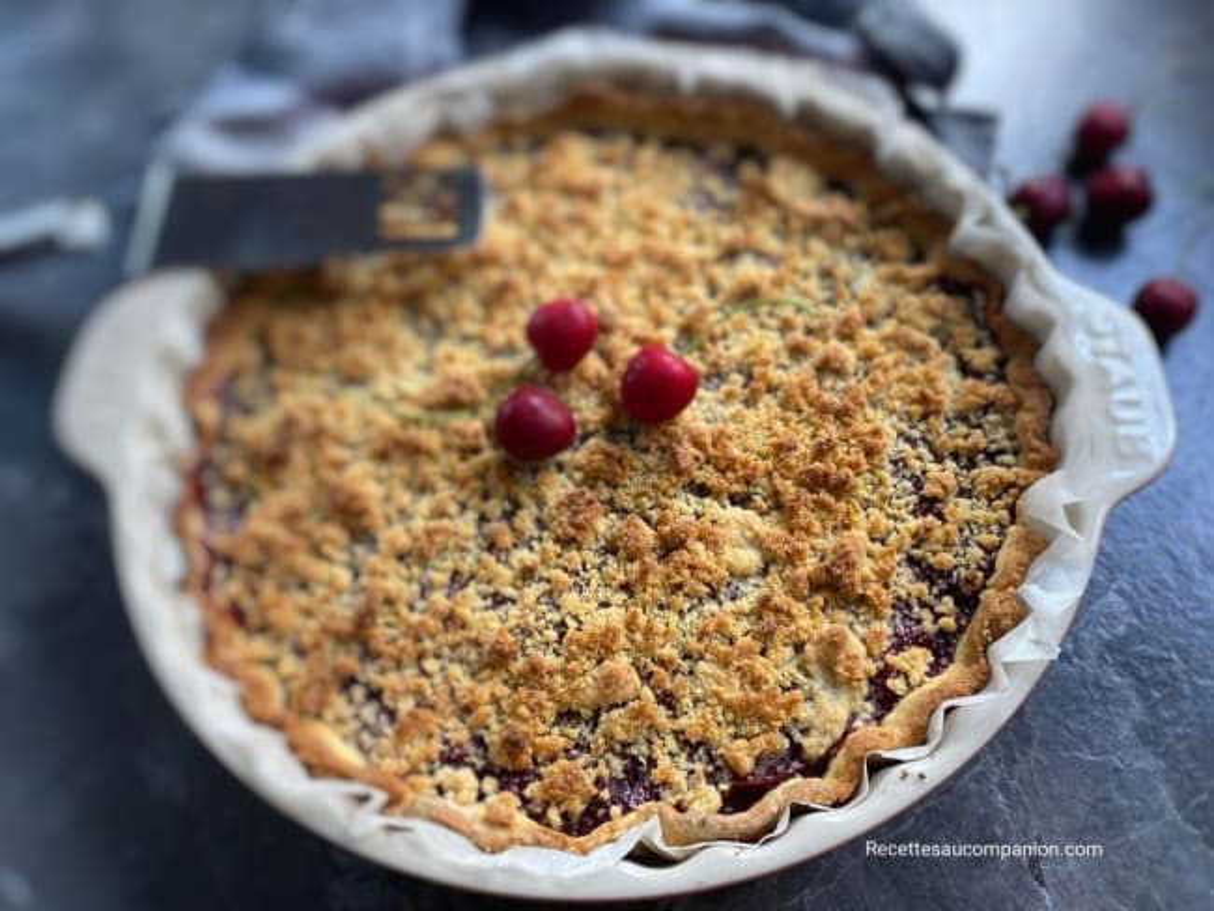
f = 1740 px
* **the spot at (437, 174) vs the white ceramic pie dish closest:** white ceramic pie dish
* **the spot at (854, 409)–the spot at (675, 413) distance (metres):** 0.050
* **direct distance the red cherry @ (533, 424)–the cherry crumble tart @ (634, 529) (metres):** 0.041
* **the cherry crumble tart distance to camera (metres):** 0.480
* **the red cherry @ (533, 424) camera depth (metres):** 0.487
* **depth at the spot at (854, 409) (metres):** 0.483
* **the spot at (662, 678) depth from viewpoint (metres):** 0.466
